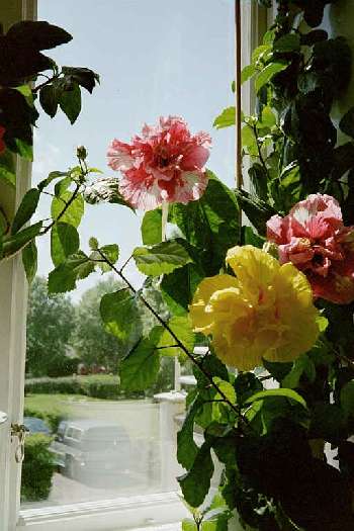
- So how far away from us is the window latch near <20, 440> in this picture (inches)? Round it.
- about 51 inches
- which is nearer, the yellow hibiscus flower near <256, 311> or the green leaf near <209, 225>
- the yellow hibiscus flower
- Which sits in front relative to the camera, the spot at <296, 334> or the spot at <292, 13>?
- the spot at <296, 334>
- 60 inches — is the pink hibiscus flower near <162, 164> closer than that to the camera? Answer yes or no.
- yes
